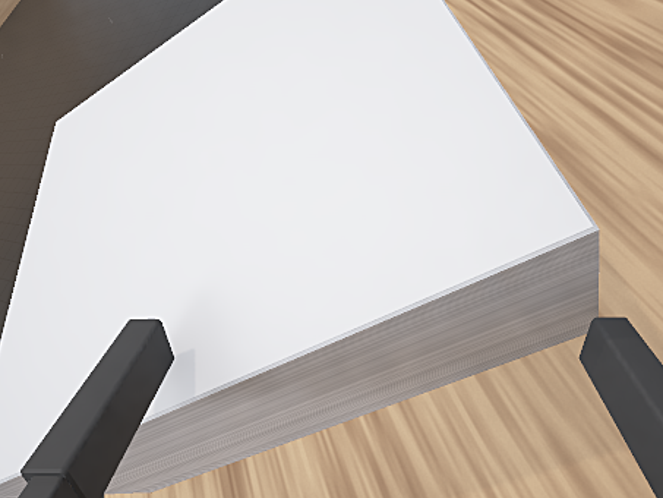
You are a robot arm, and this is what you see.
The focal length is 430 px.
Looking through the camera, the box seen at x=289, y=221 is about 12 centimeters away.
The spot at pixel x=594, y=68 has a depth from the camera of 18 centimeters.
Of the spot at pixel x=8, y=71 and the spot at pixel x=313, y=198, the shallower in depth is the spot at pixel x=313, y=198.
